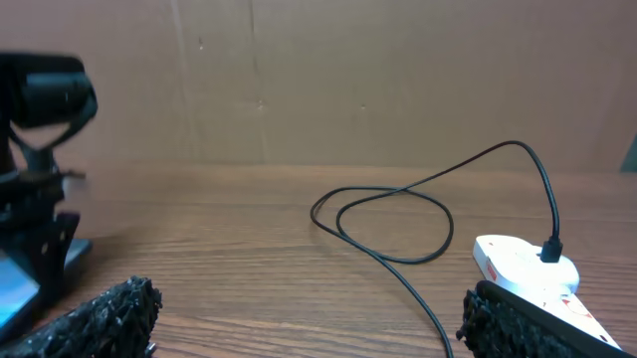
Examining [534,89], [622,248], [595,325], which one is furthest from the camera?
[534,89]

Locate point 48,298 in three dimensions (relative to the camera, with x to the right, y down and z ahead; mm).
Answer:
(-266, 121, 318)

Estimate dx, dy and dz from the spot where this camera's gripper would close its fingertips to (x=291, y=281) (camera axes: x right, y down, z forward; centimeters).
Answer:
(-2.6, 7.9, 25.8)

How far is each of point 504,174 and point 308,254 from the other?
1.346 feet

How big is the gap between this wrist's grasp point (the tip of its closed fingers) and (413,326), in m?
0.246

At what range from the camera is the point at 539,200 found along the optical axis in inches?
19.64

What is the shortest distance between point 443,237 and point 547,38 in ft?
1.228

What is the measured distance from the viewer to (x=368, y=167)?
61.9cm

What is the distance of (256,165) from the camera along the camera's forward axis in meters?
0.642

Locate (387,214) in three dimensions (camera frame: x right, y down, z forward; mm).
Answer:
(105, 53, 472)

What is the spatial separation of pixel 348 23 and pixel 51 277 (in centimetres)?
52.3

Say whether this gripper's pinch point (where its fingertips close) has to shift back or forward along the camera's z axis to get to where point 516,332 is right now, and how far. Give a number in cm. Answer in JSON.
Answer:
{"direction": "back", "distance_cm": 2.0}

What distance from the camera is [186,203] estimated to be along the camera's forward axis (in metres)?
0.512

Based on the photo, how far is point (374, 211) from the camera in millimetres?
481

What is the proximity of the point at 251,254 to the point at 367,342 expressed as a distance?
0.176 m

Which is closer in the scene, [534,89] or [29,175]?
[29,175]

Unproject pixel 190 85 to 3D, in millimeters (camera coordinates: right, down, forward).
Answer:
(-235, -175, 606)

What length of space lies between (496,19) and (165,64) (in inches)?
22.53

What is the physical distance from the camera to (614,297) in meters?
0.324

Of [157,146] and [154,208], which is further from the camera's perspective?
[157,146]

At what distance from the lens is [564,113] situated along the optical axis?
1.816ft

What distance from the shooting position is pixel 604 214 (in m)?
0.461

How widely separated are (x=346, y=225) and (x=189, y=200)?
260 mm

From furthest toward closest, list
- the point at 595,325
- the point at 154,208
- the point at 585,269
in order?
the point at 154,208 > the point at 585,269 > the point at 595,325

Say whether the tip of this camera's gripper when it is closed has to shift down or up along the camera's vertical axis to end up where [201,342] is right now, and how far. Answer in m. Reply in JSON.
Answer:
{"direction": "down", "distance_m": 0.113}

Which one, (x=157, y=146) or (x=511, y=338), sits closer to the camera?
(x=511, y=338)

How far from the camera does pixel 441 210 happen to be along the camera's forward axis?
1.567 feet
